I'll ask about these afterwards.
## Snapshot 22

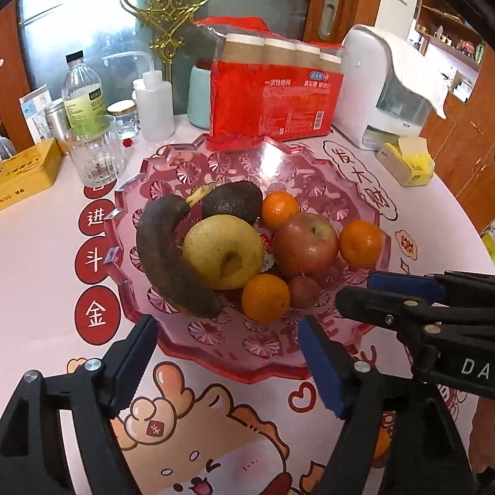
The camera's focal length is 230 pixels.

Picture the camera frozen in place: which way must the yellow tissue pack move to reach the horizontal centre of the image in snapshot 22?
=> Left
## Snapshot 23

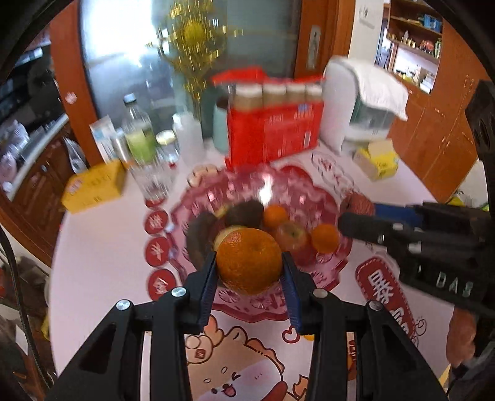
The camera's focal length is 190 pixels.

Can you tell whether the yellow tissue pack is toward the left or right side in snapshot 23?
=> Left
